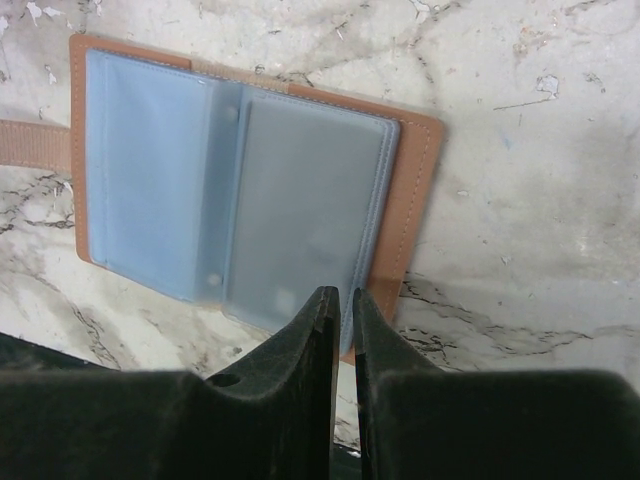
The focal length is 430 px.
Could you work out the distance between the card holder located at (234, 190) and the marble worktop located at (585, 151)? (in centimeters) My estimate is 12.8 cm.
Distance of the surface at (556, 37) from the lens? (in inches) 5.0 in.
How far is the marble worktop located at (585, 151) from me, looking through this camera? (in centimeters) Somewhere near 13.1 cm.
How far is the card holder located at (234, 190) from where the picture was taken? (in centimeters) I'd estimate 17.7 cm.
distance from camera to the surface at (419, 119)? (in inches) Approximately 5.8 in.
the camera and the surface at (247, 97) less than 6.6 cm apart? nope
